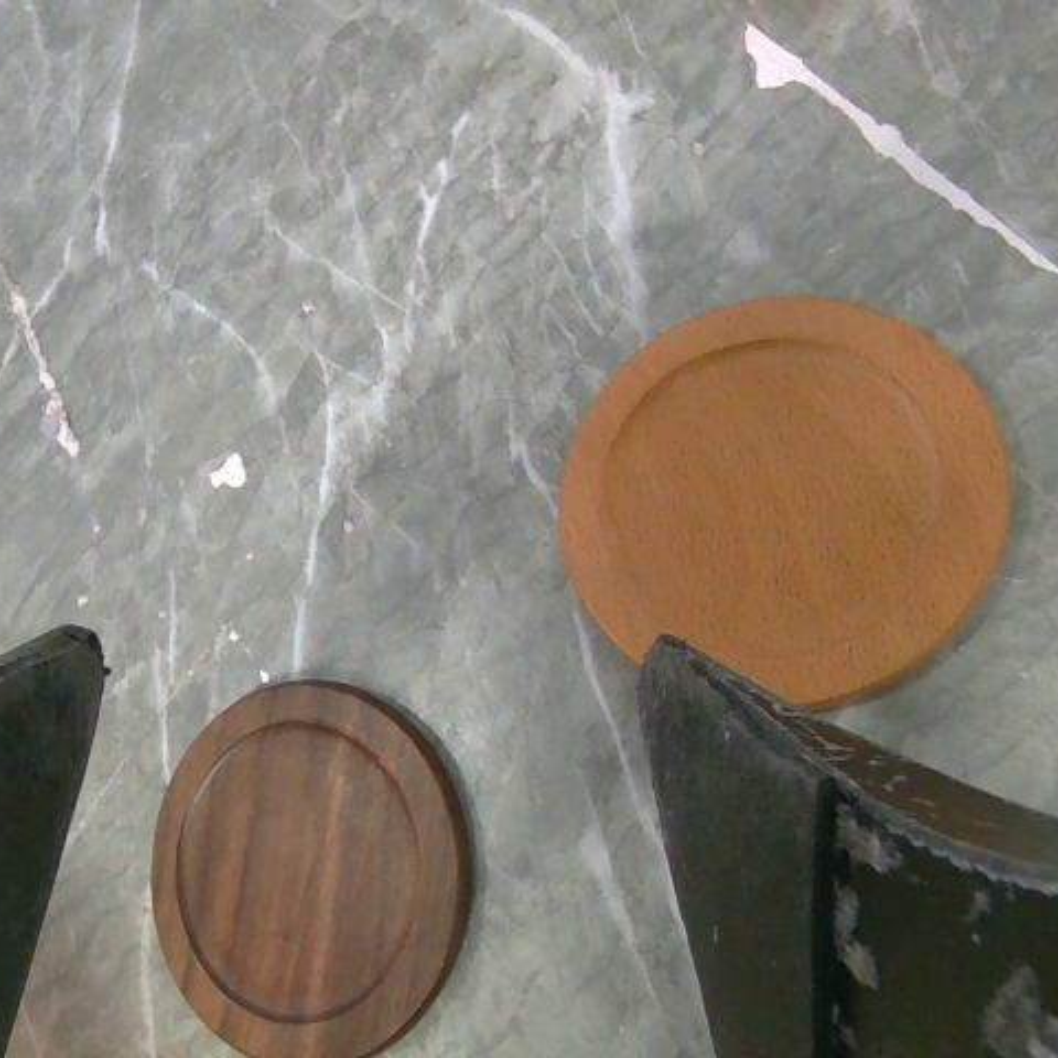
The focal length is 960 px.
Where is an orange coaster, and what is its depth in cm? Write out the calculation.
Pixel: (785, 497)
Edge pixels: (576, 437), (1004, 552)
Apparent span = sqrt((1004 - 576)^2 + (552 - 437)^2) = 443 px
Physical span: about 8.9 cm
Distance from the camera = focal length * physical span / apparent span = 960 * 8.9 / 443 = 19.3 cm
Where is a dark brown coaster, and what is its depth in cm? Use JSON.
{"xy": [309, 867], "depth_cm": 22.9}
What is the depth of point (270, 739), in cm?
24.4
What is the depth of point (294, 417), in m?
0.272
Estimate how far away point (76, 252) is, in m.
0.336
